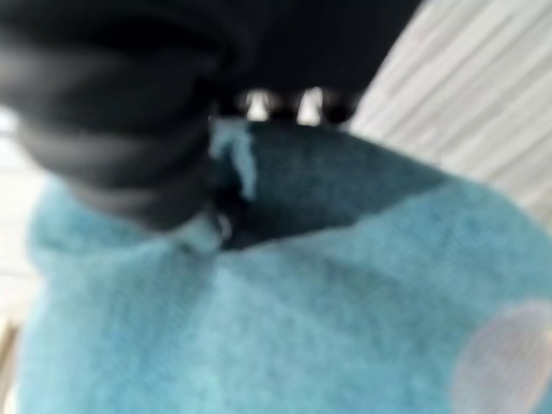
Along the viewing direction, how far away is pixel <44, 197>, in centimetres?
9.6 cm.
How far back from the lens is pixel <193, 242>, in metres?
0.080 m.
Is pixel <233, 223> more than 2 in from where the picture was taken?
Yes.
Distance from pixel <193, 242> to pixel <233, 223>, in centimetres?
1.5 cm.
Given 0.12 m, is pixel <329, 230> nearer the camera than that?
Yes.
